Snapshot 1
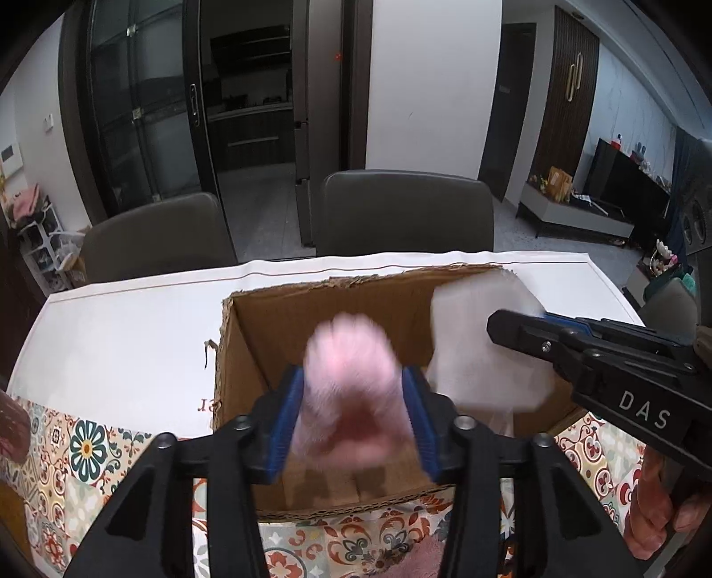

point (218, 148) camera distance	246 centimetres
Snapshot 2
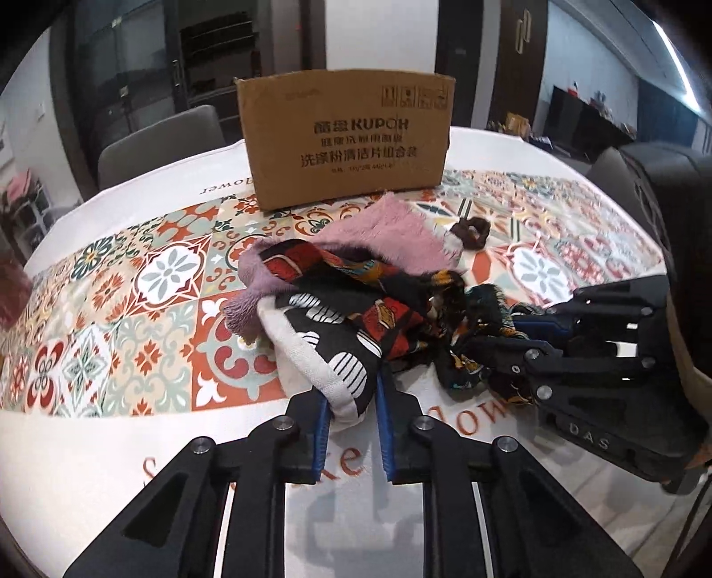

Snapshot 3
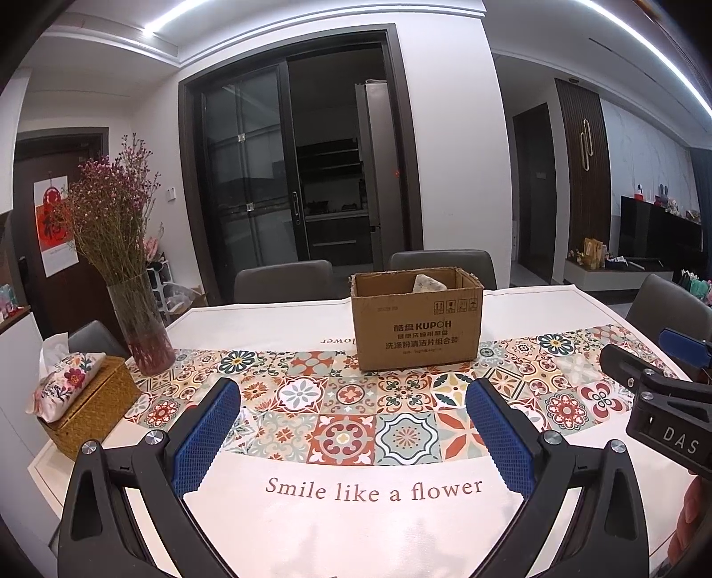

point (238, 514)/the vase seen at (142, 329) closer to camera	point (238, 514)
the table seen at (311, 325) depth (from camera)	72 centimetres
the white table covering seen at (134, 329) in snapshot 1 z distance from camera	33 centimetres
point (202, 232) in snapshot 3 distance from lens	172 centimetres
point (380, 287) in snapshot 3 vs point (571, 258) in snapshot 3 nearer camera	point (380, 287) in snapshot 3
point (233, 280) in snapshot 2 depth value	22 centimetres
